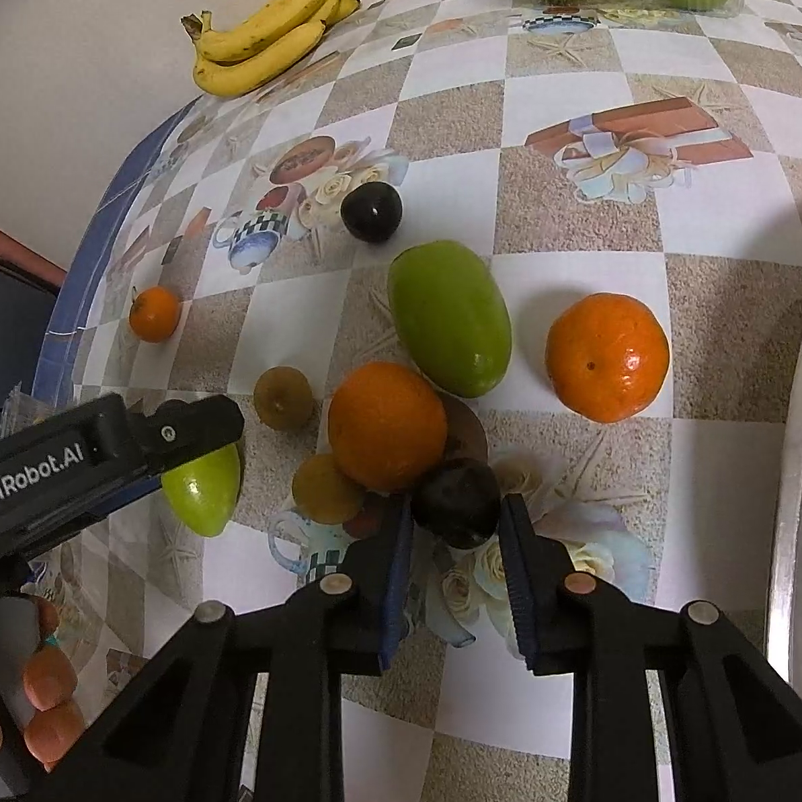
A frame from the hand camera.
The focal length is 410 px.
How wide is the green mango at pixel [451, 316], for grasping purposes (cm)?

It measures about 3.4 cm.

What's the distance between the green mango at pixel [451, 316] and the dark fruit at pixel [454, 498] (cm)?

The distance is about 5.2 cm.

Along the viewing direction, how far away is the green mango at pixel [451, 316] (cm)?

It's roughly 11.8 cm from the lens.

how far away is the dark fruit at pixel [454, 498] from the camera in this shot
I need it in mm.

Around 115 mm.

